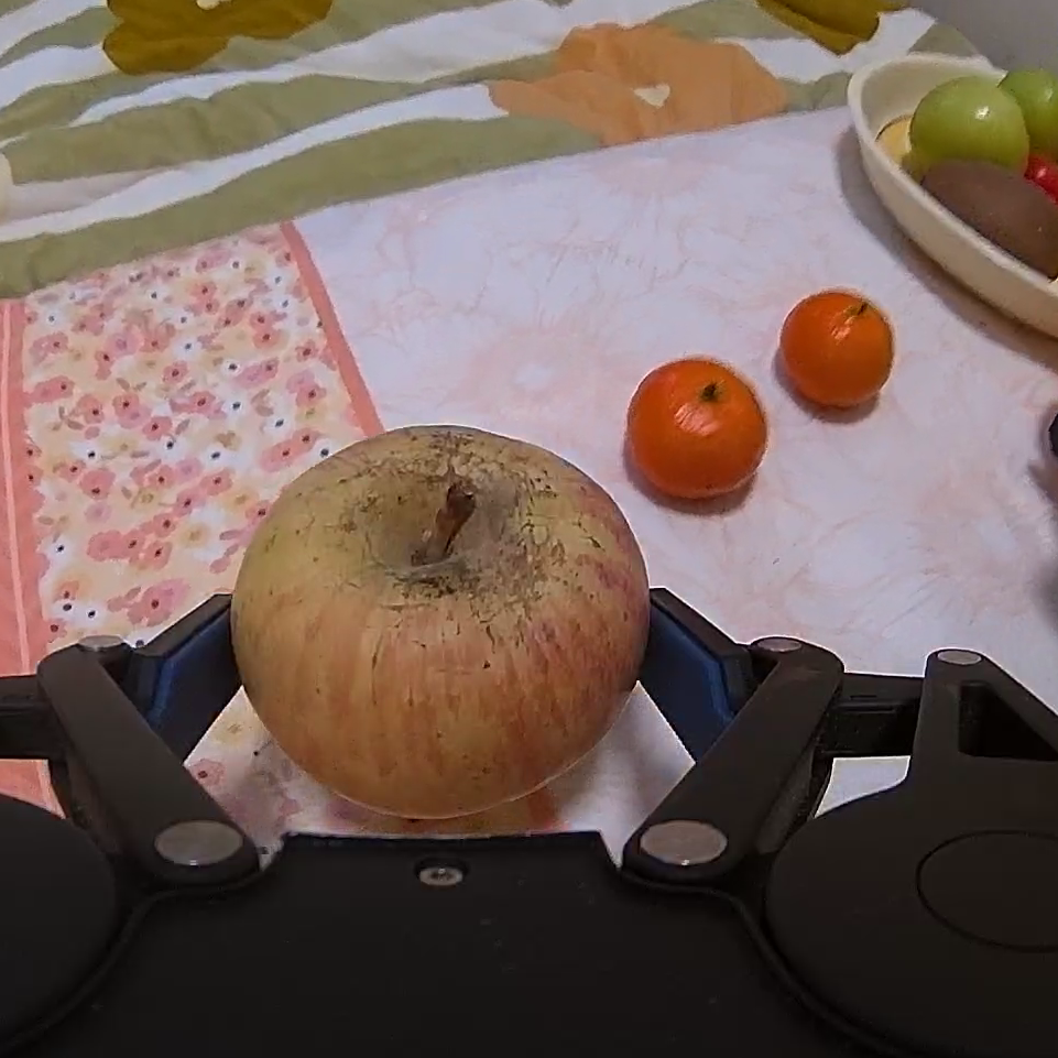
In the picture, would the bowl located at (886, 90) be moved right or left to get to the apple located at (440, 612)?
left

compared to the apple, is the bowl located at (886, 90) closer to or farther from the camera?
farther

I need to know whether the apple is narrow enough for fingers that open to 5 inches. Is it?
yes

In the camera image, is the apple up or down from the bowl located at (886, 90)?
down

